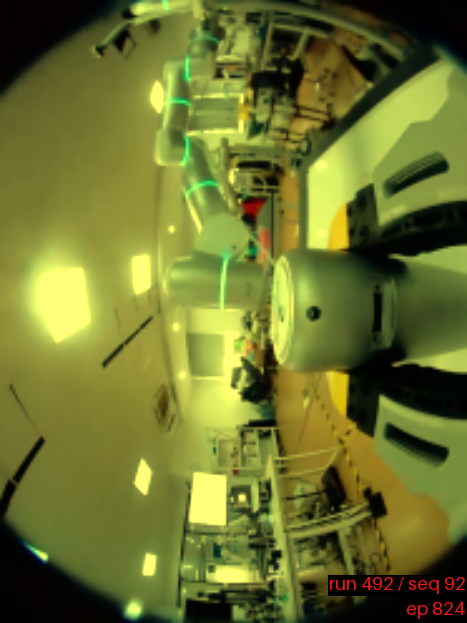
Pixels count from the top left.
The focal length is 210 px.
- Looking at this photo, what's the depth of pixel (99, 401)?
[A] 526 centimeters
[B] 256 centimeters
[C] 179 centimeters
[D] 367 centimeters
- [C]
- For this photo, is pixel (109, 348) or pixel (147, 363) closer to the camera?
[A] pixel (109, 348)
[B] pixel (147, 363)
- [A]
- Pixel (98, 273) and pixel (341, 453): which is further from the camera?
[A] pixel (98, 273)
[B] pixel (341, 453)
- [A]
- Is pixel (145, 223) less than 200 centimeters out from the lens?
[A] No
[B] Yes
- [A]
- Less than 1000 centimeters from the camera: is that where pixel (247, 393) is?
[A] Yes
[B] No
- [A]
